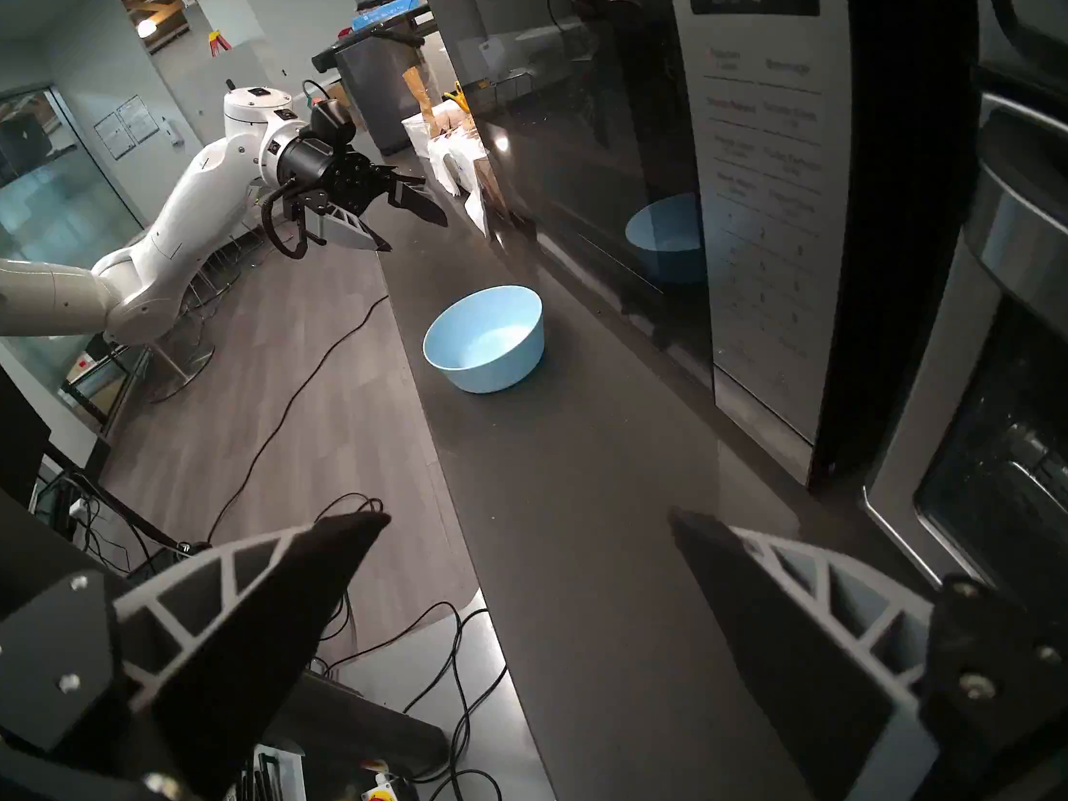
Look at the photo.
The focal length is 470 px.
will need to grip the light-blue bowl, how wide is it
I need it in cm. Just the number. 11.7
Please report the distance between the lens and the light-blue bowl. I need it in cm. Just the number. 49.3
